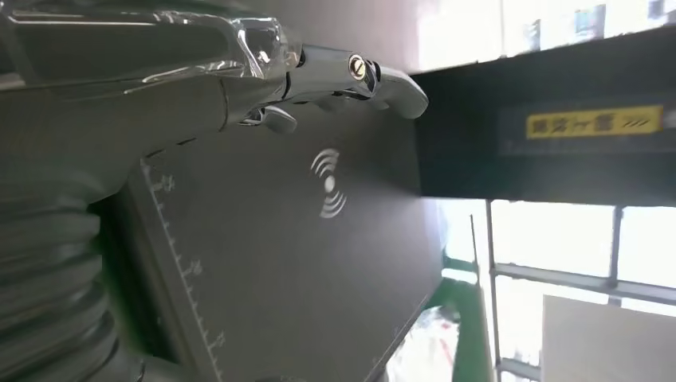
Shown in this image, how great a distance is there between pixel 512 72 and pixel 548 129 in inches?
2.29

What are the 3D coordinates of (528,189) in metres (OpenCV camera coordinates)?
(0.171, -0.005, 0.309)

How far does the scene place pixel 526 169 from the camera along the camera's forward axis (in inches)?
12.10

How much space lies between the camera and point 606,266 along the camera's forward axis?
2030 mm

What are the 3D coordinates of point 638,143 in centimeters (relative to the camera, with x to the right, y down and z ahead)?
(23.0, -3.9, 26.1)

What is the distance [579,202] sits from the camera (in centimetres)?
28.8

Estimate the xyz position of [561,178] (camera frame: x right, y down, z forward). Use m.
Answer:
(0.191, -0.013, 0.293)

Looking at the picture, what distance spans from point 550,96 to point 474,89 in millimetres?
63

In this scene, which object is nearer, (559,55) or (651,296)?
(559,55)

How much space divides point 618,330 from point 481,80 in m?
2.369

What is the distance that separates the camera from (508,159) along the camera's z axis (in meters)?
0.314

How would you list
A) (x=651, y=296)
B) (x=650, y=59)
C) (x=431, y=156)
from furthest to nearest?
(x=651, y=296)
(x=431, y=156)
(x=650, y=59)

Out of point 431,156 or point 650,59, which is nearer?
point 650,59

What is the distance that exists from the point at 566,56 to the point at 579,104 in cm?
4.0

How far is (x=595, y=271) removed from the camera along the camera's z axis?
2.066m

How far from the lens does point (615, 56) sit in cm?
25.8

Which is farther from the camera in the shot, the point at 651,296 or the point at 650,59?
the point at 651,296

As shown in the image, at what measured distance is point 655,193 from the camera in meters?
0.261

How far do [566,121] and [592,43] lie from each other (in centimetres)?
6.1

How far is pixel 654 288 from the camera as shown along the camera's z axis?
6.241ft

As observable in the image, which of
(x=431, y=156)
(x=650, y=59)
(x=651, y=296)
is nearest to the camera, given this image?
(x=650, y=59)

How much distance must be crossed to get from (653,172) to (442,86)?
0.181m

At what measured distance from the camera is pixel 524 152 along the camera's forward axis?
0.306m
